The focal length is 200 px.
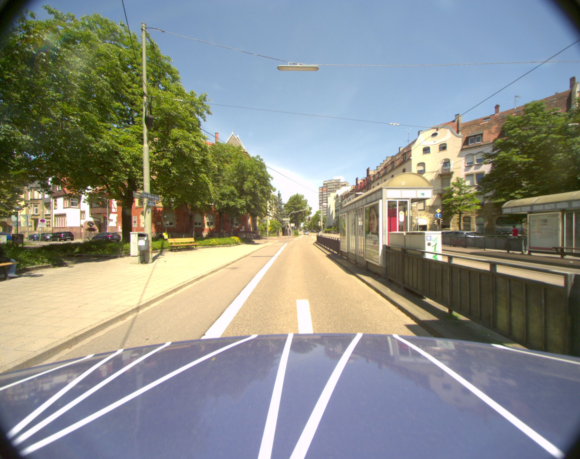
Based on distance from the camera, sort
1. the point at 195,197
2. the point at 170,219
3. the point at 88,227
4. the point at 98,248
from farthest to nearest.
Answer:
the point at 88,227
the point at 170,219
the point at 195,197
the point at 98,248

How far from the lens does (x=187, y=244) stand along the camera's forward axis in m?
14.5

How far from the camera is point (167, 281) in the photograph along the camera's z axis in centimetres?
656

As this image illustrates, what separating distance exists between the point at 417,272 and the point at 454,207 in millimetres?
36208

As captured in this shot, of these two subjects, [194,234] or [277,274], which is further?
[194,234]

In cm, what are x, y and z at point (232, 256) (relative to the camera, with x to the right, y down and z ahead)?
(-362, 154, 1265)

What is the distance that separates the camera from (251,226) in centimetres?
4344

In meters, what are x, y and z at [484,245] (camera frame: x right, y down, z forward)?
(12.38, 0.91, 13.05)

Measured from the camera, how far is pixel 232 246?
1799cm

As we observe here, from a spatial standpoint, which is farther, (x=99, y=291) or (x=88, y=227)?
(x=88, y=227)

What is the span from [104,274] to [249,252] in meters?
8.89

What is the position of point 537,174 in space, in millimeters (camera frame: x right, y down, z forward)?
(24622, -5722, 20358)

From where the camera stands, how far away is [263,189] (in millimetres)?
22399

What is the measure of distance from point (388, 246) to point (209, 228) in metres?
35.2

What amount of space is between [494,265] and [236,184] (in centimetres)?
2171

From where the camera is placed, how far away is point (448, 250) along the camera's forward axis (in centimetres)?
1397

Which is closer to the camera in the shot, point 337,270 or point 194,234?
point 337,270

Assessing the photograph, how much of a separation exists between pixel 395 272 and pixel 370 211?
2.23 m

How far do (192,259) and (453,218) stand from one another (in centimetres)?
4170

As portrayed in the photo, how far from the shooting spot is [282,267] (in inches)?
362

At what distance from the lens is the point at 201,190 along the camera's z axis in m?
15.7

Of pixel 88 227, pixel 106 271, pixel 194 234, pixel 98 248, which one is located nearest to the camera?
pixel 106 271

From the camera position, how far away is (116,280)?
635cm
